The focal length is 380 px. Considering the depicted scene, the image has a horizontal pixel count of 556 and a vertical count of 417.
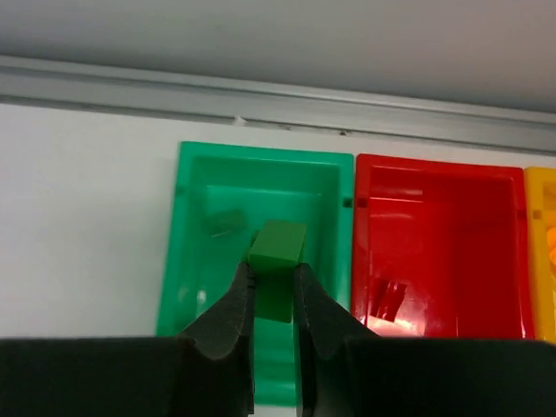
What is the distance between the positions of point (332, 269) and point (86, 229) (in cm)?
21.1

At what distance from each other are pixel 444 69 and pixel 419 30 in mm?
61

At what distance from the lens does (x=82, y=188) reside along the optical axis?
1.060 ft

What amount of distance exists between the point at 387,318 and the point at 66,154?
0.309 m

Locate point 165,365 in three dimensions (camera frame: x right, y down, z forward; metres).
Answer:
(-0.010, 0.014, 0.034)

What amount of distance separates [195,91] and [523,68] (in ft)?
0.983

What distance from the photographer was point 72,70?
1.178 ft

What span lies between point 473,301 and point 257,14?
0.924 ft

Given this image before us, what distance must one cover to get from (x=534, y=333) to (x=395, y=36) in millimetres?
242

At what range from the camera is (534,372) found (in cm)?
3.2

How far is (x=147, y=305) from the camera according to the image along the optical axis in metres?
0.306

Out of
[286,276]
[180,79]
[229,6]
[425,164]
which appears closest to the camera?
[286,276]

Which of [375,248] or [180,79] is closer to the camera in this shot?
[375,248]

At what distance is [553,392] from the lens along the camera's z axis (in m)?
0.031

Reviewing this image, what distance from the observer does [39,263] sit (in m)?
0.309

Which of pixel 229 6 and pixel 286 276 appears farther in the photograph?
pixel 229 6

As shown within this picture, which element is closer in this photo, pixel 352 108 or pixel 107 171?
pixel 107 171

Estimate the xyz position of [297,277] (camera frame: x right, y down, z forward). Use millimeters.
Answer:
(6, 23, 124)

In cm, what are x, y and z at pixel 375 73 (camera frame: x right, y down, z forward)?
(9.3, -12.8, 35.6)

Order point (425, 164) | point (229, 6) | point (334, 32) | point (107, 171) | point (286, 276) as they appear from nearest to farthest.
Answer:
1. point (286, 276)
2. point (425, 164)
3. point (229, 6)
4. point (334, 32)
5. point (107, 171)

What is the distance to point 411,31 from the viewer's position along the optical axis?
29.8cm

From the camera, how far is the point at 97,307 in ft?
0.997

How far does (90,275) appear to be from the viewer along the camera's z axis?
30.9 cm
